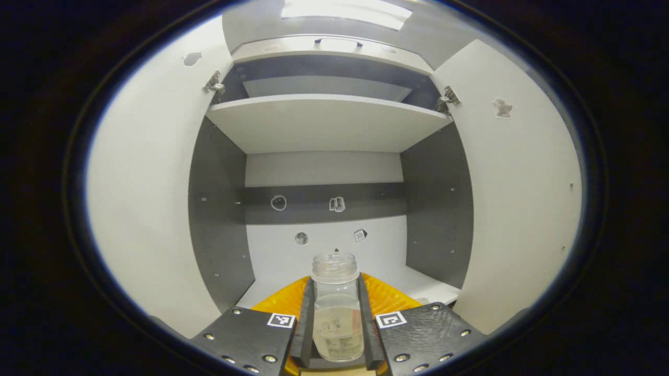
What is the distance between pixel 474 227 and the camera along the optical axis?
24.3cm

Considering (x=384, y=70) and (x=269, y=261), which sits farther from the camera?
(x=269, y=261)

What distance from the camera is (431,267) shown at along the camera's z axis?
0.377 metres

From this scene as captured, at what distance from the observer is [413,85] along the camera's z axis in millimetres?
347

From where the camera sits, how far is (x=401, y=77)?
319mm

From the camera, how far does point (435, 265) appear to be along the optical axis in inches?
14.33

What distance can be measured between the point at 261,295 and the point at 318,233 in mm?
275

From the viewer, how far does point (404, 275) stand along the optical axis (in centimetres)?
43.9

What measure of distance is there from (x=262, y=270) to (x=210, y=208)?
308 mm

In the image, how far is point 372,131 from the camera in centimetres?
38.2

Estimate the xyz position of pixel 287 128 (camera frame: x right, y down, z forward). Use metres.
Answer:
(-0.105, -0.160, 0.341)

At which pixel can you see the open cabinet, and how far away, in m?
(324, 125), 0.342 m

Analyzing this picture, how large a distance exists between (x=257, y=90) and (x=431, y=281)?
2.583 ft

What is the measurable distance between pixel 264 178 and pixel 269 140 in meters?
0.139

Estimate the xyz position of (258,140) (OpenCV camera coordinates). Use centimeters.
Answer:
(-19.5, -14.9, 38.7)

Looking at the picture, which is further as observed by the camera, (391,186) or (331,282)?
(391,186)

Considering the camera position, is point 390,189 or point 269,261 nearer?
point 269,261

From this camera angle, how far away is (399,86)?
0.364 m

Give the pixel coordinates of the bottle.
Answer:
(336, 313)
